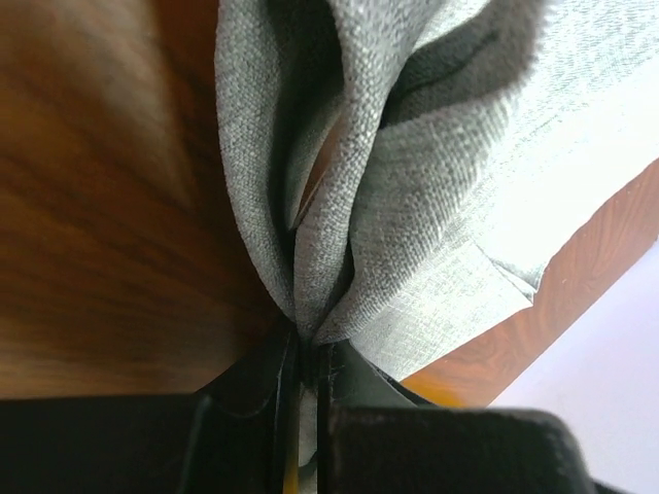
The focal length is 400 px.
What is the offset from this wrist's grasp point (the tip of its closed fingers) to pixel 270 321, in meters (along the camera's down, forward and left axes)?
(0.003, 0.005, 0.017)

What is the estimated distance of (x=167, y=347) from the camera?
12.9cm

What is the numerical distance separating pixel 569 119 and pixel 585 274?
362 mm

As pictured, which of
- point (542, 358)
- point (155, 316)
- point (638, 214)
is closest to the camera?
point (155, 316)

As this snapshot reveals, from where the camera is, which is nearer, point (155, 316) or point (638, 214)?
point (155, 316)

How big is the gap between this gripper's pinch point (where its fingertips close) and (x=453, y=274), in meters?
0.098

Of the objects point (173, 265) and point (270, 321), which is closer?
point (173, 265)

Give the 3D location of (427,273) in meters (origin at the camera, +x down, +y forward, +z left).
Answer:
(0.011, 0.198, -0.045)

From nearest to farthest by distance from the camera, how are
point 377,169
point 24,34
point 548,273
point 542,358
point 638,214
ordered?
point 24,34 → point 377,169 → point 548,273 → point 638,214 → point 542,358

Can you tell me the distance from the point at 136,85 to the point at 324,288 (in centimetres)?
6.1

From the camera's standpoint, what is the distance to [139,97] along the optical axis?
0.079 metres

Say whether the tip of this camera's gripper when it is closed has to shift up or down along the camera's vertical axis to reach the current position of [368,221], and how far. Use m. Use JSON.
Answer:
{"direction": "up", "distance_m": 0.031}

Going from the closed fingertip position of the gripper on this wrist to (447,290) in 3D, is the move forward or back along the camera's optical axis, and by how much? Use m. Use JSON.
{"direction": "forward", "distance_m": 0.073}

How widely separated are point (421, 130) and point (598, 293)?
0.730m

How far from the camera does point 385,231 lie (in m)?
0.096

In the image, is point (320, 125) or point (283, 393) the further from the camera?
point (320, 125)

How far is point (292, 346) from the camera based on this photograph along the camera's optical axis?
106 millimetres

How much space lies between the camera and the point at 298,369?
88mm

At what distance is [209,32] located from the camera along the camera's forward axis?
0.260 ft

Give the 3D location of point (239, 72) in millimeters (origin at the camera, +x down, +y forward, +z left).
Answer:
(-35, 78, 19)

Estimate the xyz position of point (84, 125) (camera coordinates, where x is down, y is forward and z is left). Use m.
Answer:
(-0.024, 0.076, 0.048)

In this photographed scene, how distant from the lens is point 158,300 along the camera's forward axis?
0.115 meters

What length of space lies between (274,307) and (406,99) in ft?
0.288

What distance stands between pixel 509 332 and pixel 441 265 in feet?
0.892

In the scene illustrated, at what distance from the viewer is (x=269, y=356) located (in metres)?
0.096

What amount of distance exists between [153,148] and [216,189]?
20 mm

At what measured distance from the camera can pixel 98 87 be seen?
74mm
